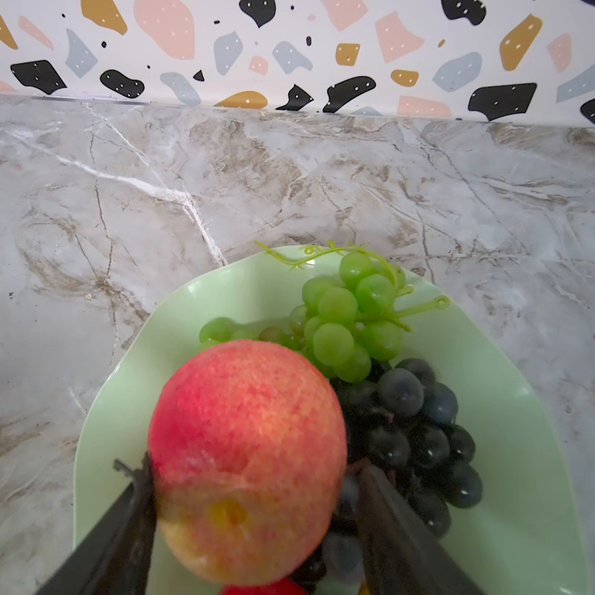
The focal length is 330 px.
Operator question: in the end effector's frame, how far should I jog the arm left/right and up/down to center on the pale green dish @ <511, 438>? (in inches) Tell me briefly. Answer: Go 4.9 in to the right and 1.7 in down.
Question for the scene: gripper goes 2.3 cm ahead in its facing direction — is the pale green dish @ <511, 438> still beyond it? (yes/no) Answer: Yes
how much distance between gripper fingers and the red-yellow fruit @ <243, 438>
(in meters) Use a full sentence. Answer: The gap from the gripper tips to the red-yellow fruit @ <243, 438> is around 0.021 m.
